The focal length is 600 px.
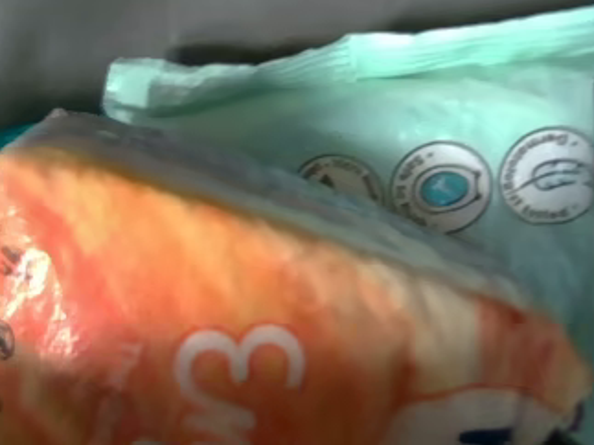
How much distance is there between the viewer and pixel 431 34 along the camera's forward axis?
9.6cm

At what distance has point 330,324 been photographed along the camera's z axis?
0.063m

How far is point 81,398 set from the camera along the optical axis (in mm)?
62

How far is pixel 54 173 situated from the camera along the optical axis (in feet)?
0.205

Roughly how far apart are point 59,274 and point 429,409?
4.2 cm

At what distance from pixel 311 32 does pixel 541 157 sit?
1.73 inches

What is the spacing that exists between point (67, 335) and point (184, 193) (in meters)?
0.020

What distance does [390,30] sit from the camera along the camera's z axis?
0.345 feet

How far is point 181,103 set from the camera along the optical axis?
101 millimetres

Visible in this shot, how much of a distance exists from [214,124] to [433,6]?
0.043 m

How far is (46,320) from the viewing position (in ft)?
0.205

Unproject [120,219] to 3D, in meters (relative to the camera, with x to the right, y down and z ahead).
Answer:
(-0.019, 0.000, 0.062)

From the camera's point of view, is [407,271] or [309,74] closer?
[407,271]

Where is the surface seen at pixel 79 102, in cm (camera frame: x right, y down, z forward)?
(-4.3, -2.4, 11.5)

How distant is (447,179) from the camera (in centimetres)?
9.4

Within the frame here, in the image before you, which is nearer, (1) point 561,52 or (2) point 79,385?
(2) point 79,385

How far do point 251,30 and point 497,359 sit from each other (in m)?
0.071

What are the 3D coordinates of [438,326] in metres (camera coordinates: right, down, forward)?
(0.014, 0.011, 0.064)

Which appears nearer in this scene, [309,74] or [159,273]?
[159,273]

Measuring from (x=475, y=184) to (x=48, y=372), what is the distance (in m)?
0.066

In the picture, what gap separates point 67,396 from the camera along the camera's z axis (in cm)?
6.2
